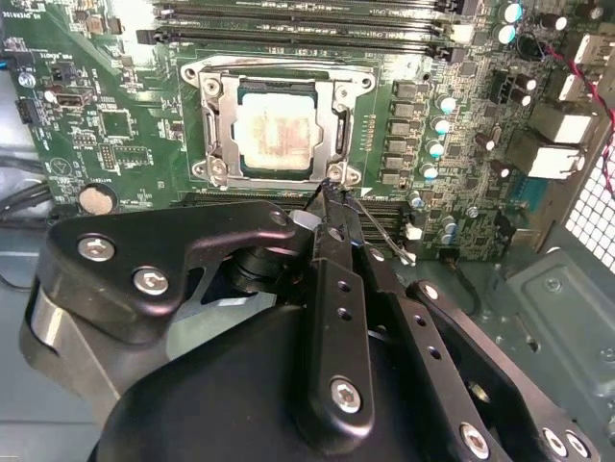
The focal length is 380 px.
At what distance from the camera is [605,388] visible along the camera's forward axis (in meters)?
0.154

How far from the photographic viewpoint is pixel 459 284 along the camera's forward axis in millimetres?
252

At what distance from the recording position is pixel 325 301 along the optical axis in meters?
0.083

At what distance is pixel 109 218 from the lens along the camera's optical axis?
7.8cm

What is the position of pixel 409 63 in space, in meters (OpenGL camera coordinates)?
(0.055, 0.087, -0.199)

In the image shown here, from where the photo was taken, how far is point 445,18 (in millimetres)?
182

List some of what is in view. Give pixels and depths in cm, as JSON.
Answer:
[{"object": "cpu cover", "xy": [223, 126], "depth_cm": 21.0}]

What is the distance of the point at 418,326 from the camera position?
0.090m

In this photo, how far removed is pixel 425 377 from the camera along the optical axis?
74 mm

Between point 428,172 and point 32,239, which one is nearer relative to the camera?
point 428,172

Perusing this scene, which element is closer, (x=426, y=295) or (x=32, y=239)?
(x=426, y=295)

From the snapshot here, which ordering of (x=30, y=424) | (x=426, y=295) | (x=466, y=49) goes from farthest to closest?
(x=466, y=49)
(x=30, y=424)
(x=426, y=295)

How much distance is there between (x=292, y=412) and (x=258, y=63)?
179mm

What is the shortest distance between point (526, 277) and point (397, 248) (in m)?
0.075

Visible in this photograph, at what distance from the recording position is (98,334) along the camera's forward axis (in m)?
0.067

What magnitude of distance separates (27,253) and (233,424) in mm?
268

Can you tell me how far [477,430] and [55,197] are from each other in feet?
0.868

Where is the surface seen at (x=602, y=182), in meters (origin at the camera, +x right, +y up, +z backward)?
(0.148, 0.023, -0.188)
